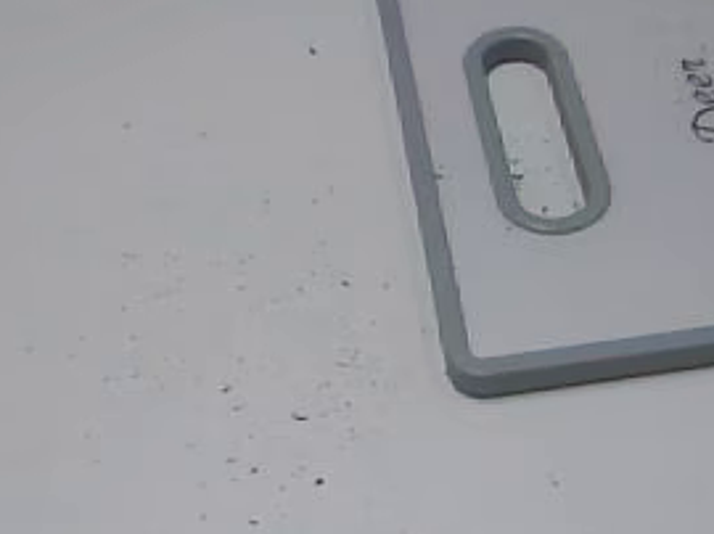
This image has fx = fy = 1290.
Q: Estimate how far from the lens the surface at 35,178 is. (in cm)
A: 48.8 centimetres.
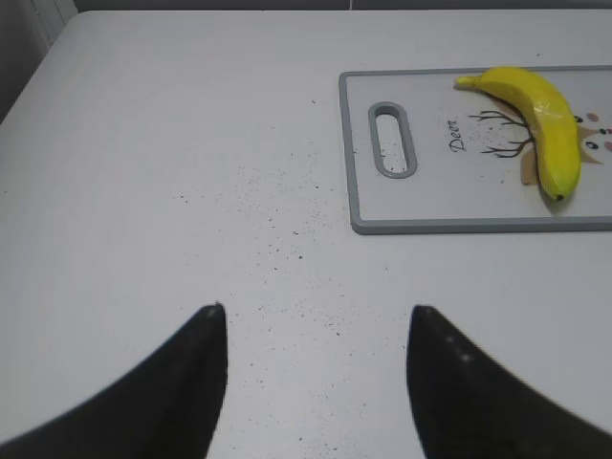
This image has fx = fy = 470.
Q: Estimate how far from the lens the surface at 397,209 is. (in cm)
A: 41.5 centimetres.
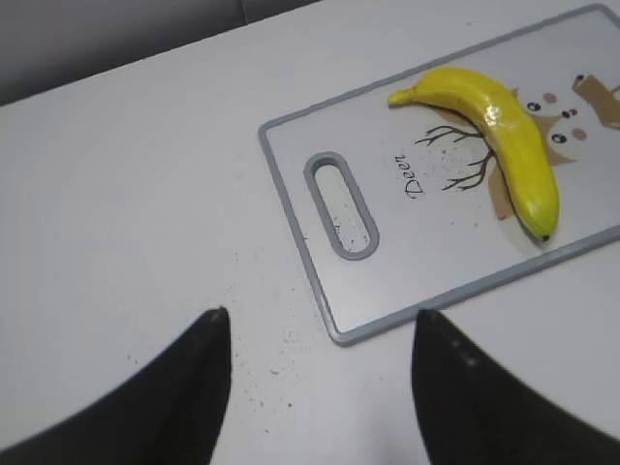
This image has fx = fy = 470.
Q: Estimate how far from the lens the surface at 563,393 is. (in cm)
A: 32.4 centimetres.
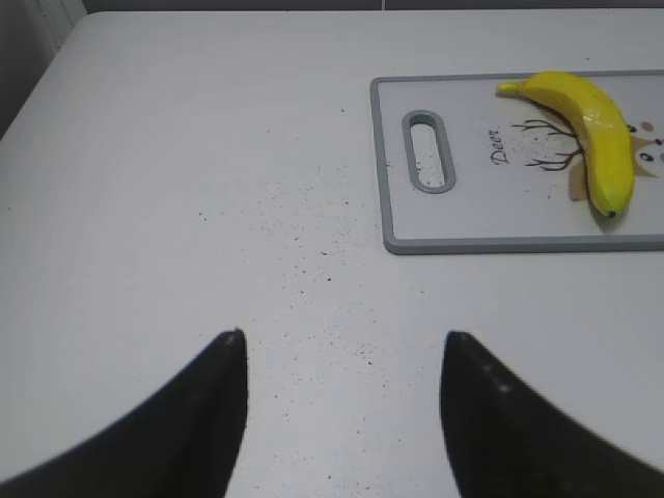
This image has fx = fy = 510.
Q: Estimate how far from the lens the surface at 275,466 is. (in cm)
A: 31.0 centimetres.
